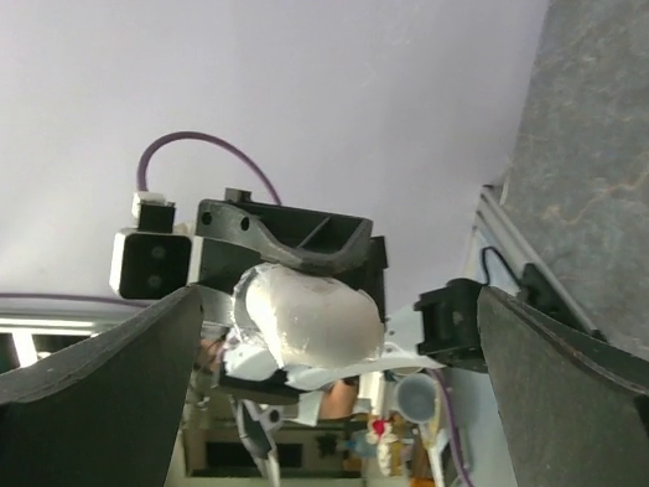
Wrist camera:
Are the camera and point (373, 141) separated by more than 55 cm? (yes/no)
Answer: Yes.
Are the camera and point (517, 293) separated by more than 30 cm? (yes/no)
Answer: Yes.
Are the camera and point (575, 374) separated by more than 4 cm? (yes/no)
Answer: Yes.
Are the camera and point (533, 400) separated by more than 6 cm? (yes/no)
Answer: Yes.
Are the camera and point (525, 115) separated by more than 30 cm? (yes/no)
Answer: Yes.
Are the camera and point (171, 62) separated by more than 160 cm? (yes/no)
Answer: No.
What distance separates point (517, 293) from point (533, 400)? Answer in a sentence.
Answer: That's roughly 53 cm.
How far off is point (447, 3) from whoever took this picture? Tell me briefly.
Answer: Close to 64 cm.
